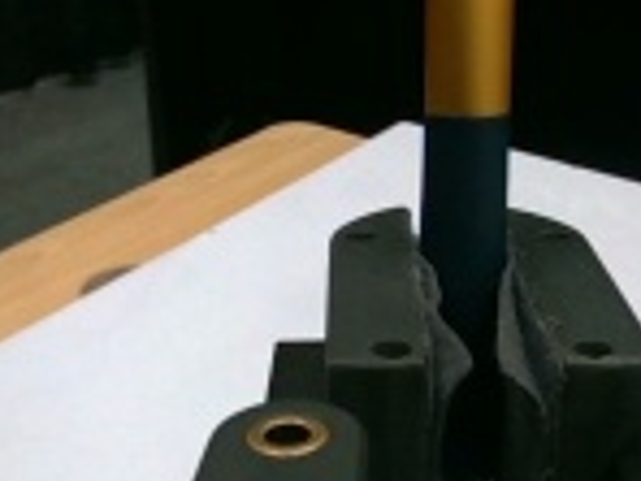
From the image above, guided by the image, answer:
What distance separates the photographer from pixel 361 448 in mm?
72

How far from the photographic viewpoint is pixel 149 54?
1534 mm

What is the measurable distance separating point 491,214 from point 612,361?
26mm

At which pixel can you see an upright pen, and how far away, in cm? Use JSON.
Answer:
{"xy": [465, 71], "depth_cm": 9.6}

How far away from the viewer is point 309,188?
577 millimetres

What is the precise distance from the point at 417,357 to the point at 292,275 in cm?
40.5

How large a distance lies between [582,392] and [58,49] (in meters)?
2.71

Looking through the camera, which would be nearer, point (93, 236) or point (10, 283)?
point (10, 283)

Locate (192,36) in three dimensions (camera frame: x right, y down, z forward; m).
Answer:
(-0.196, -0.315, 1.531)

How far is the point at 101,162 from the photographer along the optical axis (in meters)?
2.26

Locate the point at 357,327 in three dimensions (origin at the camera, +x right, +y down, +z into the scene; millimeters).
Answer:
(3, 8, 84)

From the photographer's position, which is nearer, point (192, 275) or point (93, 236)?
point (192, 275)

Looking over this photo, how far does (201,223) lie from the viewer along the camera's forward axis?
1.871 feet

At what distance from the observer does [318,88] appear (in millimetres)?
1370

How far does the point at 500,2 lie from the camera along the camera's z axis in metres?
0.10

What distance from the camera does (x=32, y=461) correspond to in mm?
353
